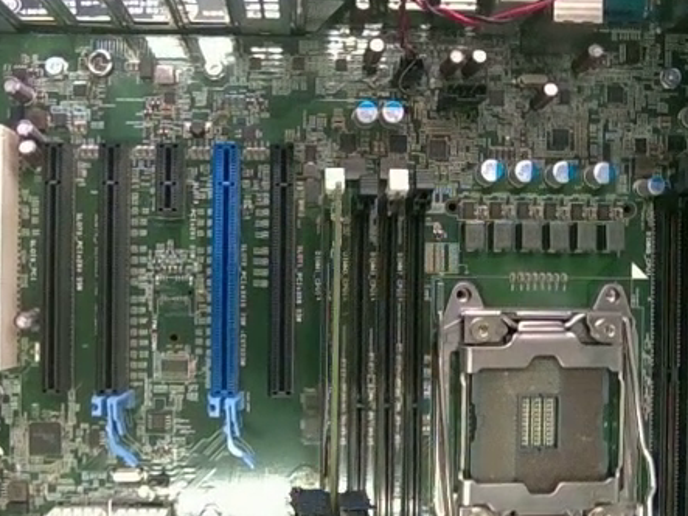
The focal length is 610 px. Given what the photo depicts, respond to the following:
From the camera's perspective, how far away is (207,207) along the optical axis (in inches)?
8.83

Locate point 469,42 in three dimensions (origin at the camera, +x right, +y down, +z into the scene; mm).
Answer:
(46, -80, 234)

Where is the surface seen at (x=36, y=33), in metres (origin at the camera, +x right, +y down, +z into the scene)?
(-0.114, -0.083, 0.221)

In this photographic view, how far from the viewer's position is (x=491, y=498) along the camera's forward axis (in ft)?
0.734

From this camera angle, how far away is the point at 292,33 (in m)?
0.229

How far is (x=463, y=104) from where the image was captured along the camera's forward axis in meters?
0.232

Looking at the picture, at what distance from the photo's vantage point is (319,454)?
22.4 cm

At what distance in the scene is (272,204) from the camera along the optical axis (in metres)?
0.223

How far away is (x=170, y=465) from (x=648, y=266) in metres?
0.194

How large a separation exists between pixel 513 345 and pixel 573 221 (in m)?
0.051

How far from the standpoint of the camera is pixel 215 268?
0.216 metres

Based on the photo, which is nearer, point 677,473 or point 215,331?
point 215,331

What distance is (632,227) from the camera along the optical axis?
0.780 ft

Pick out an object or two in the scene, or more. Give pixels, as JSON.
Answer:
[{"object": "ram", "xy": [334, 336]}]

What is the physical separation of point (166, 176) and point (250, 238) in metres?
0.037

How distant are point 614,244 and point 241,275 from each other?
13.8 cm

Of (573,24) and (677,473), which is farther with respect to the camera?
(677,473)
